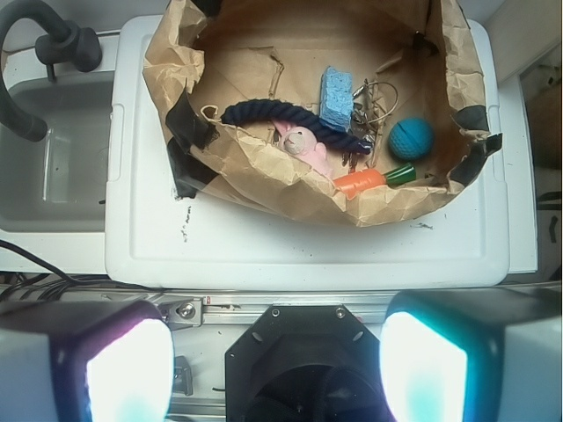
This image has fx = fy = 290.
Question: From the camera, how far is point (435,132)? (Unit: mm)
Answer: Roughly 260 millimeters from the viewpoint.

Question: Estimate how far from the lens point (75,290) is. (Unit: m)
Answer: 0.296 meters or so.

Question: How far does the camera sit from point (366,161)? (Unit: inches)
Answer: 11.1 inches.

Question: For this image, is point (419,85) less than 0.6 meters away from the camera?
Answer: Yes.

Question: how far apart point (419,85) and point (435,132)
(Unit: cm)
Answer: Somewhere around 6.2 centimeters.

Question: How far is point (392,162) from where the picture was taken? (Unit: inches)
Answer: Point (392,162) sits about 11.0 inches away.

